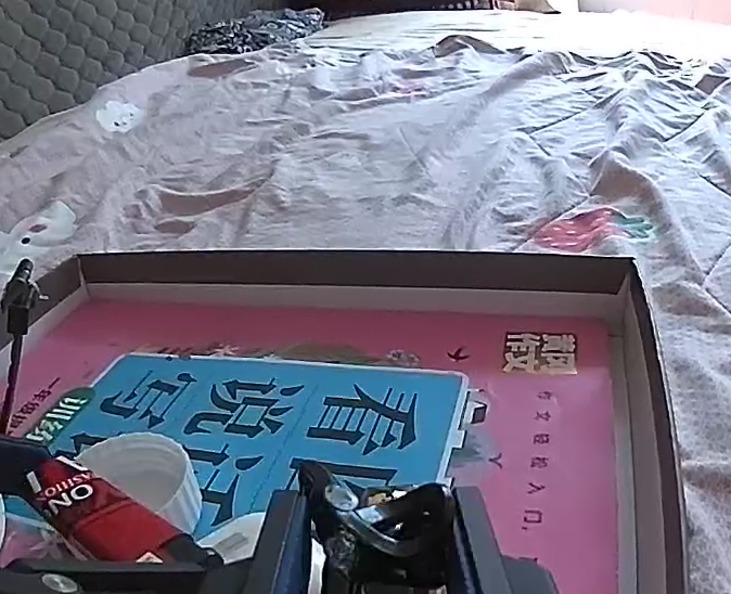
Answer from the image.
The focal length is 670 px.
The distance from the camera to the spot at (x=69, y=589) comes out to 4.1 in.
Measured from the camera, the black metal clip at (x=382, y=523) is 4.7 in away.
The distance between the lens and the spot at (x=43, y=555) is 7.6 in.
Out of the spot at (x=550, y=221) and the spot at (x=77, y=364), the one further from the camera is the spot at (x=550, y=221).
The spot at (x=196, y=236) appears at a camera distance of 18.2 in.
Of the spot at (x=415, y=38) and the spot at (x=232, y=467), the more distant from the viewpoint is the spot at (x=415, y=38).
